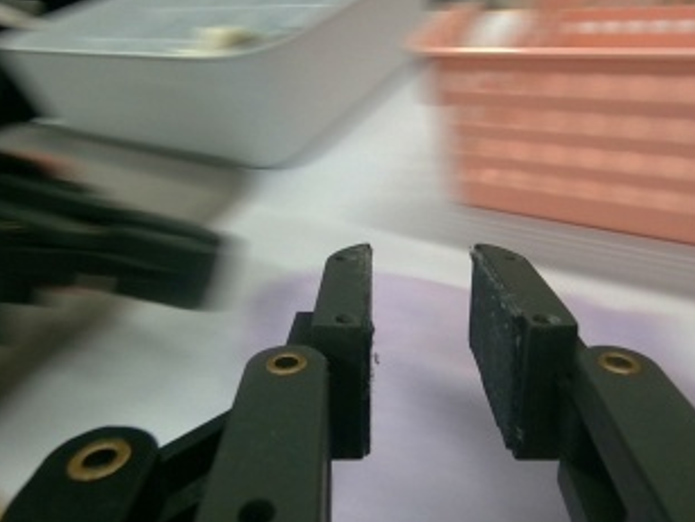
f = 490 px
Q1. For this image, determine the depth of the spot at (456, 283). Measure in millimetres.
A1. 211mm

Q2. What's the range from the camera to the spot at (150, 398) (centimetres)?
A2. 20.7cm

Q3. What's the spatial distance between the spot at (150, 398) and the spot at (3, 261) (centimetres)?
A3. 8.5cm

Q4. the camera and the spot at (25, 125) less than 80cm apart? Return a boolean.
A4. true

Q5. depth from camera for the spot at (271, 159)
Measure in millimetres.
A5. 319mm

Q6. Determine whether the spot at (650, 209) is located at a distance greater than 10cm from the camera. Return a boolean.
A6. true

